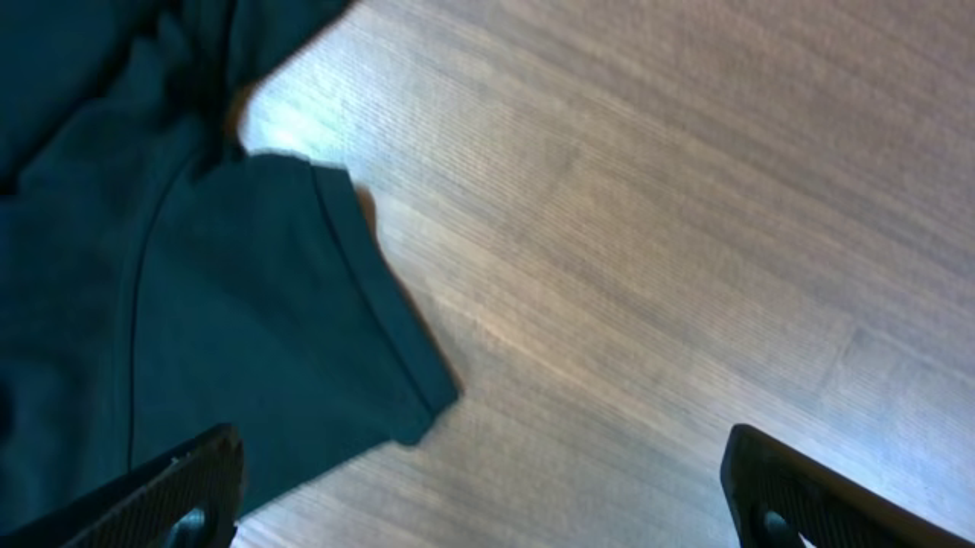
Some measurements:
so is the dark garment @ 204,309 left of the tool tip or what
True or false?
True
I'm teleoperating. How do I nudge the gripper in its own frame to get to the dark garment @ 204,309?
Left by 4.7 in, down by 1.3 in, forward by 4.3 in
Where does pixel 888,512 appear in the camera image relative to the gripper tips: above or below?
Below
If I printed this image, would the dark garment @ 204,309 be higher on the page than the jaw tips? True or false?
True
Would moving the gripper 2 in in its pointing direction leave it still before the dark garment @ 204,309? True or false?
True
